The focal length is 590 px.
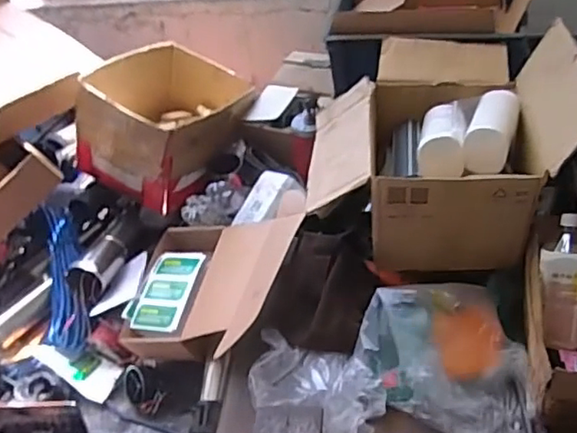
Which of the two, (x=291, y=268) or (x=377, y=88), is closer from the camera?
(x=291, y=268)

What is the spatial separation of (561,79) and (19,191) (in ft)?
3.286

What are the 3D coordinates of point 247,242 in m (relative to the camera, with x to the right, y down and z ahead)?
(-0.071, 0.053, 1.120)

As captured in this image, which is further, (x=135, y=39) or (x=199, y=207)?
(x=135, y=39)

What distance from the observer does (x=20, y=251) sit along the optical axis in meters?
1.403

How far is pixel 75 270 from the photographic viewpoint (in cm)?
120.0

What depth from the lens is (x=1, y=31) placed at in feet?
4.753

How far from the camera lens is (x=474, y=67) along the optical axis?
3.678ft

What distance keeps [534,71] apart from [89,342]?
97.0 cm

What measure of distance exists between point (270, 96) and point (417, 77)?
1.373 feet

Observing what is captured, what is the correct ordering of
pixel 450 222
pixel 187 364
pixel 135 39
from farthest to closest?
1. pixel 135 39
2. pixel 187 364
3. pixel 450 222

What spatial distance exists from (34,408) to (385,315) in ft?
2.239

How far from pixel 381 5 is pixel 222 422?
3.212 feet

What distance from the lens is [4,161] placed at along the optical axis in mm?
1246

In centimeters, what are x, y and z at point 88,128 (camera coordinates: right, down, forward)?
(-39.2, -16.7, 128.8)

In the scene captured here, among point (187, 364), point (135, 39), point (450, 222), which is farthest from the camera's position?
point (135, 39)

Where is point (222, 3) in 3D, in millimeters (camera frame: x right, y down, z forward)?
(-163, -556, 1708)

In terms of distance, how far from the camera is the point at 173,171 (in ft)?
4.139

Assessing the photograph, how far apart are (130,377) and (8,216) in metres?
0.395

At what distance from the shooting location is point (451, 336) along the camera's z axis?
88.1 cm

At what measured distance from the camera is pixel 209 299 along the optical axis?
1074 millimetres

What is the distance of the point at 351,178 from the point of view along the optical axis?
95.0cm
